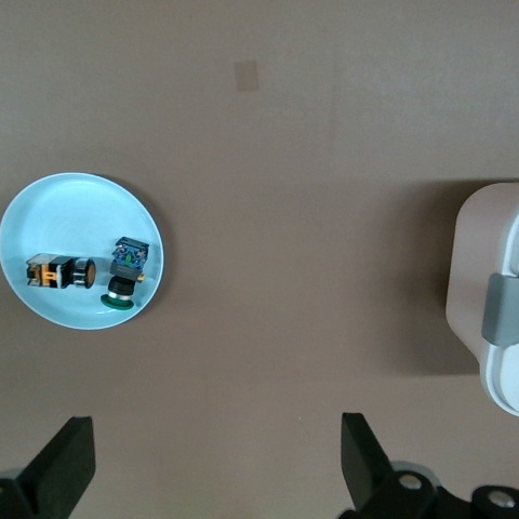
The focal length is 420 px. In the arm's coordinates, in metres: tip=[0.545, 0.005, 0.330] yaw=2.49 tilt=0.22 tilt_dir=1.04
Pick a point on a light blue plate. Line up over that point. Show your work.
Light blue plate: at (68, 213)
Spot straight below the gripper: (229, 230)
Error right in the picture ≈ -0.184 m
Error up in the picture ≈ 0.025 m
Picture right, in the arm's axes = (cos(yaw), sin(yaw)) = (cos(2.49), sin(2.49)) = (-0.795, 0.606)
Picture up, in the arm's axes = (-sin(yaw), cos(yaw)) = (-0.606, -0.795)
Move = error right × picture right + error up × picture up = -0.184 × (-0.795, 0.606) + 0.025 × (-0.606, -0.795) = (0.131, -0.131) m
Target = tip + move = (0.545, 0.005) + (0.131, -0.131) = (0.676, -0.126) m
Distance to move = √(0.131² + (-0.131)²) = 0.185 m
Lined up to begin with (within 0.02 m)? 0.185 ≥ 0.02, so no
